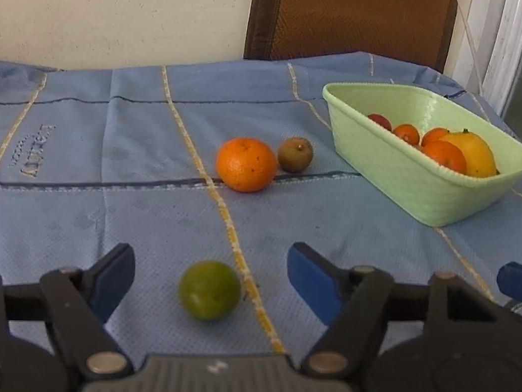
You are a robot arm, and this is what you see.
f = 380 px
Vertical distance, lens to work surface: 142 mm
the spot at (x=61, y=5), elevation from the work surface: 86 mm
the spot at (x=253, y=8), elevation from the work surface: 92 mm
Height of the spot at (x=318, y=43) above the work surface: 55 mm
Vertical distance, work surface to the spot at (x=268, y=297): 0 mm
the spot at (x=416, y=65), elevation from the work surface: 45 mm
